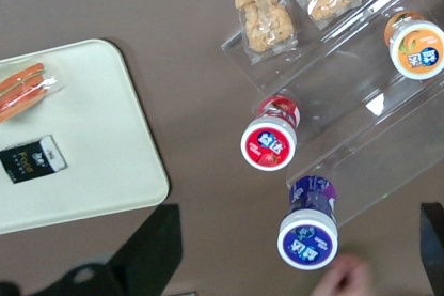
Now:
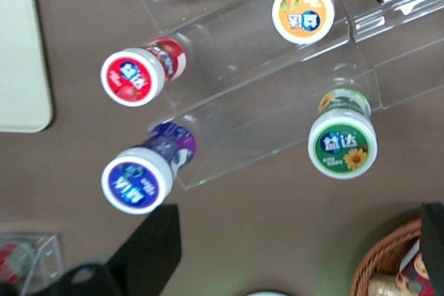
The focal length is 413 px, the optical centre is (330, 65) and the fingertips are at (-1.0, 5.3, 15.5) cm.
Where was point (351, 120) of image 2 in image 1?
out of view
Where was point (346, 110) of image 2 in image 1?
out of view
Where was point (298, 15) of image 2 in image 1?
[417, 54]
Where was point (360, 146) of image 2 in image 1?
out of view
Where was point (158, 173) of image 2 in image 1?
[328, 229]
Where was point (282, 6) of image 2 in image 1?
[400, 50]
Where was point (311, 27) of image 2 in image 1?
[430, 62]
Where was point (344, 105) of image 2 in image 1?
out of view
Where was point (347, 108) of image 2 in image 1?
out of view
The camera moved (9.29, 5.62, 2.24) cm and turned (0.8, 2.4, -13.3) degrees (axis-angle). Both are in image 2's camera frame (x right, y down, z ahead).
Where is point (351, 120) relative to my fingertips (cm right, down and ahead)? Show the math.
Same point in image 1: out of view, so can't triangulate
Estimated depth ≈ 32.3 cm
Right of the camera = (x − centre x) × depth ÷ focal length = (351 − 330) × 32.3 ÷ 413 = 1.6 cm
Down from the camera = (y − centre y) × depth ÷ focal length = (120 − 65) × 32.3 ÷ 413 = 4.3 cm
From the fingertips = (right, down, depth) − fingertips = (1.6, 4.3, 32.3) − (-1.0, 5.3, 15.5) = (2.6, -1.0, 16.8) cm
Is that point where the fingertips would close? no
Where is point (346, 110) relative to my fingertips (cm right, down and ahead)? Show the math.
Same point in image 1: out of view, so can't triangulate
Estimated depth ≈ 33.4 cm
Right of the camera = (x − centre x) × depth ÷ focal length = (346 − 330) × 33.4 ÷ 413 = 1.3 cm
Down from the camera = (y − centre y) × depth ÷ focal length = (110 − 65) × 33.4 ÷ 413 = 3.6 cm
From the fingertips = (right, down, depth) − fingertips = (1.3, 3.6, 33.4) − (-1.0, 5.3, 15.5) = (2.3, -1.7, 17.9) cm
Is that point where the fingertips would close? no
